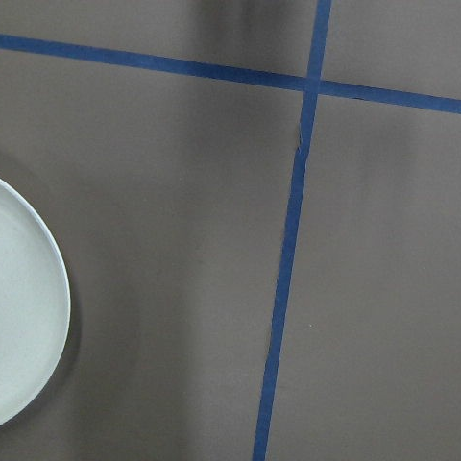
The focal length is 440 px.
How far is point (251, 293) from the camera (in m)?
0.343
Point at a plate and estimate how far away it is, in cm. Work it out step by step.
Position in the image: (12, 290)
Edge pixels: (13, 189), (13, 416)
Span in the image = 416 - 189 = 227 px
Actual span ≈ 16.8 cm
Depth = focal length · actual span / span in the image = 440 · 16.8 / 227 = 32.6 cm
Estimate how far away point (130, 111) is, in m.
0.329
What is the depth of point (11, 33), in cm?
32.2
